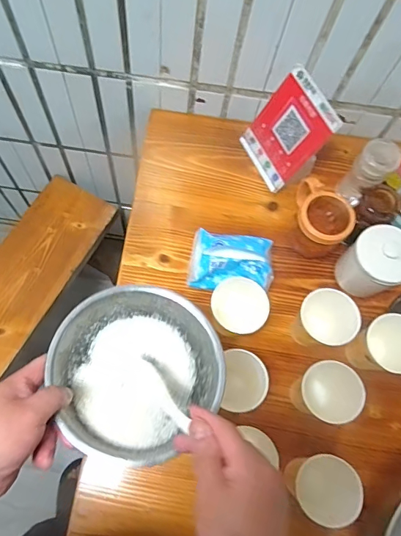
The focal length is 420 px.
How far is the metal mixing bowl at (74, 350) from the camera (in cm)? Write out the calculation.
Opposite edges: (134, 284), (134, 466)
Physical span ≈ 19.6 cm
Span in the image = 466 − 284 = 182 px
Depth = focal length × physical span / span in the image = 420 × 19.6 / 182 = 45.2 cm
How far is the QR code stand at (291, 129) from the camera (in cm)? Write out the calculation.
Opposite edges: (322, 93), (252, 163)
Physical span ≈ 16.2 cm
Span in the image = √((322 − 252)² + (163 − 93)²) = 99 px
Depth = focal length × physical span / span in the image = 420 × 16.2 / 99 = 68.7 cm
